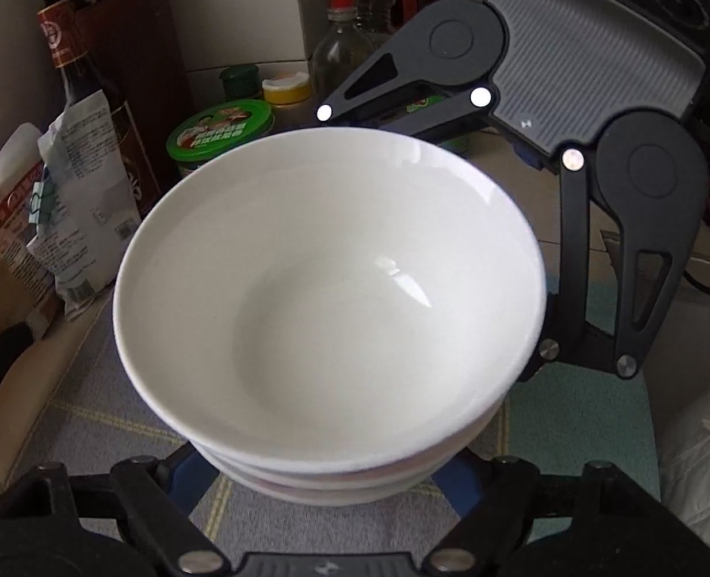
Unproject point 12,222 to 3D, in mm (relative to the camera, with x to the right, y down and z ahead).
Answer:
(-293, -67, 282)

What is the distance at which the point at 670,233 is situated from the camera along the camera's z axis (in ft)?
0.327

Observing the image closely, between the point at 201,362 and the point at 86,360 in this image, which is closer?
the point at 201,362

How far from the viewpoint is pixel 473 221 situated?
12.3 centimetres

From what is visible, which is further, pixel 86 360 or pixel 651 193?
pixel 86 360

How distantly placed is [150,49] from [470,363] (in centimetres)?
42.0

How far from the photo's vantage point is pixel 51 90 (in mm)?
328

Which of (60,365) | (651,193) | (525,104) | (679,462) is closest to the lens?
(651,193)

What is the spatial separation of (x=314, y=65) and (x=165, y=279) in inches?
14.43

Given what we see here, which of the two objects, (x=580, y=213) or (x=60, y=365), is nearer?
(x=580, y=213)

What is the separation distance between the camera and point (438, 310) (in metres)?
0.134

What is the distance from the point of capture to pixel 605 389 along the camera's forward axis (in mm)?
241

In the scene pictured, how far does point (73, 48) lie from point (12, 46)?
105 mm

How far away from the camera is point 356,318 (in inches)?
5.44

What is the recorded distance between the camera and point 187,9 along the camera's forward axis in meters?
0.373

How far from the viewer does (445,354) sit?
12.5 centimetres

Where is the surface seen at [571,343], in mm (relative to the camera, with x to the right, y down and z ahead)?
(68, 15, 122)

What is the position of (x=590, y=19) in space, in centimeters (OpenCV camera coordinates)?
(7.8, -9.1, 10.5)

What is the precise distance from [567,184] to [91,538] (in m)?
0.148

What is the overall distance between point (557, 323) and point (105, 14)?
420 mm

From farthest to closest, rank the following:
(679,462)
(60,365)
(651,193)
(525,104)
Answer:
(60,365), (679,462), (525,104), (651,193)

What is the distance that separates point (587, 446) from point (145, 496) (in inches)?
9.36

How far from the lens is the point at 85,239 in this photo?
0.301m
